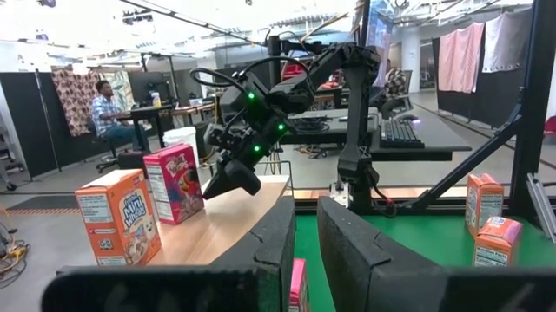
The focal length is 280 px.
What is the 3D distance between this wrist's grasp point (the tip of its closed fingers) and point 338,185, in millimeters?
779

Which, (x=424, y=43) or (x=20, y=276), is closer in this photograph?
(x=20, y=276)

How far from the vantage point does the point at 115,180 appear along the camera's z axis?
0.34 metres

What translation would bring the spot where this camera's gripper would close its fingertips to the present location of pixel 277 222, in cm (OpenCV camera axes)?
(-1.1, -0.1, -2.9)

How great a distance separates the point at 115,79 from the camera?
458.3 cm

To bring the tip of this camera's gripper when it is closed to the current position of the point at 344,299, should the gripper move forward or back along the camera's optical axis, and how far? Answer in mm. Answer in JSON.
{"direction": "back", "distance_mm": 35}

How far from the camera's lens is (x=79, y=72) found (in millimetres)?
4973

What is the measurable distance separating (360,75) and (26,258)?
2937mm

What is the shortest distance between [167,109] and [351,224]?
436.2 centimetres

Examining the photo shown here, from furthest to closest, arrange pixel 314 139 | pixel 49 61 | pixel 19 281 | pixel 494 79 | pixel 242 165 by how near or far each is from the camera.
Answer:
pixel 49 61, pixel 494 79, pixel 19 281, pixel 314 139, pixel 242 165

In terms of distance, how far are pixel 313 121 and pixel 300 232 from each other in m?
0.64

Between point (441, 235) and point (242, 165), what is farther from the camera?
point (441, 235)

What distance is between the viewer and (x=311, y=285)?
0.51 m

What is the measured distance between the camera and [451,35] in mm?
4697

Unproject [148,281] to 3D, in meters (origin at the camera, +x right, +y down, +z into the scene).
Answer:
(-0.017, 0.016, 0.035)

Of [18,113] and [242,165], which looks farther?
[18,113]

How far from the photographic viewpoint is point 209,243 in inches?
16.18

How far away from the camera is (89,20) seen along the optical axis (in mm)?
4966

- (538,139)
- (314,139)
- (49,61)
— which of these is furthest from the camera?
(49,61)

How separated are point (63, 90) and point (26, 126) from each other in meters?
0.85

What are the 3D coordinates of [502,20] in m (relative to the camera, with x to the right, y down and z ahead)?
(2.896, -1.809, 3.632)

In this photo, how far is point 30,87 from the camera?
4306mm

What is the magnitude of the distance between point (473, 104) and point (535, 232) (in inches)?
196.55

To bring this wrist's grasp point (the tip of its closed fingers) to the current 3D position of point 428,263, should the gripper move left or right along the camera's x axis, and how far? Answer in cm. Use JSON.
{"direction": "right", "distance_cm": 2.1}

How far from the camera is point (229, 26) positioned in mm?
5092

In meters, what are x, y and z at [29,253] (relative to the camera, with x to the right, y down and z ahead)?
(-2.114, 0.799, 2.344)

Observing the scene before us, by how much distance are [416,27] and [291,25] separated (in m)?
2.17
